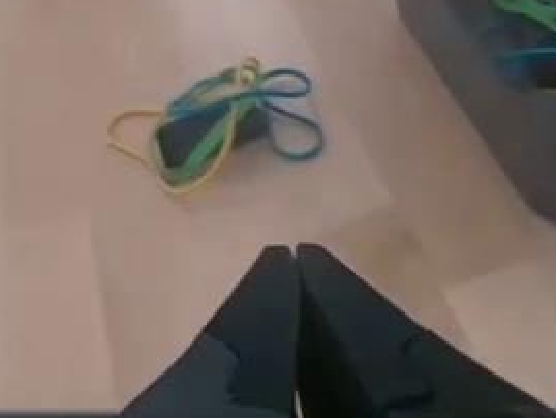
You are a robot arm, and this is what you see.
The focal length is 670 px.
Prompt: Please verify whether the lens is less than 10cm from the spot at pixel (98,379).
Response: No.

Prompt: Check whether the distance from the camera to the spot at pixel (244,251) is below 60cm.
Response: Yes.

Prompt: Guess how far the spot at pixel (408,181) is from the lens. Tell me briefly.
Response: Approximately 32cm.

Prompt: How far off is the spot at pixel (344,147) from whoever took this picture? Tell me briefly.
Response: About 33cm from the camera.

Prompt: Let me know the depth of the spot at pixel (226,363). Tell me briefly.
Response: Looks like 7cm.

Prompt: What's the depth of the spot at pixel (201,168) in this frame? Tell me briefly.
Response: Somewhere near 33cm.

